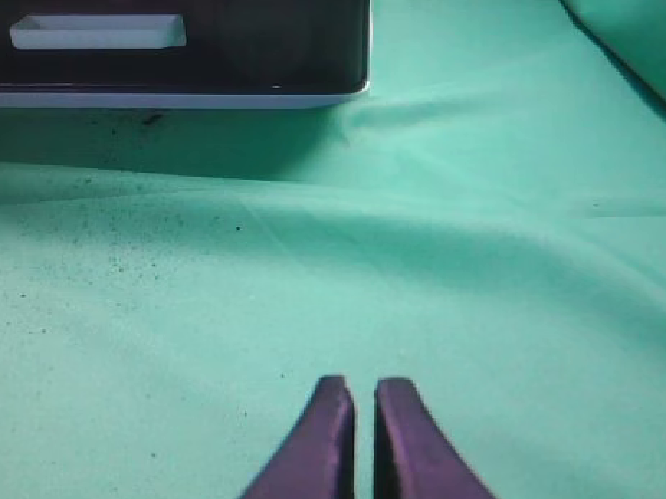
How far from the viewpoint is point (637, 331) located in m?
0.319

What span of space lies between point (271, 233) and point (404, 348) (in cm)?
10.2

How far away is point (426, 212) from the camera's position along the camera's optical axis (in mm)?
386

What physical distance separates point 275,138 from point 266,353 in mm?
180

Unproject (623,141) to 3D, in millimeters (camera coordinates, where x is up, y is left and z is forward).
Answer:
(70, -188, 448)

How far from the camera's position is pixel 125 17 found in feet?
1.467

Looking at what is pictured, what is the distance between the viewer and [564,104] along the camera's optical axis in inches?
19.11

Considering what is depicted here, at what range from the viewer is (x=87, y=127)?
0.472 m

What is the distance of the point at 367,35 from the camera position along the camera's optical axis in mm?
470

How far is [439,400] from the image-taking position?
298 millimetres

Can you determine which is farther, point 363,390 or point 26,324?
point 26,324

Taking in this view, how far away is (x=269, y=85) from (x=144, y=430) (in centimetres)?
26.5

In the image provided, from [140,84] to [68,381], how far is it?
0.772ft

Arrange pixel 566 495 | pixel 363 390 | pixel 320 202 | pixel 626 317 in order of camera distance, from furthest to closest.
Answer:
1. pixel 320 202
2. pixel 626 317
3. pixel 566 495
4. pixel 363 390

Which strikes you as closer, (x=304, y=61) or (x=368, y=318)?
(x=368, y=318)

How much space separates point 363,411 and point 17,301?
0.912 ft

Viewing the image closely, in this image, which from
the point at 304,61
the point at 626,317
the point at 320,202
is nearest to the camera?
the point at 626,317

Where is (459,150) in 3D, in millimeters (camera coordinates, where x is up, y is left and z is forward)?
(63, -81, 444)

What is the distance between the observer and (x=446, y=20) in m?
0.606

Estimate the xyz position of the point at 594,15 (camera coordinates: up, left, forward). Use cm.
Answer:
(19.9, -22.2, 58.4)

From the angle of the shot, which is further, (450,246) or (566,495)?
(450,246)

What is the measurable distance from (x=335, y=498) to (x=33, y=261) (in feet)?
1.052

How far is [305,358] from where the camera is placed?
12.49 inches
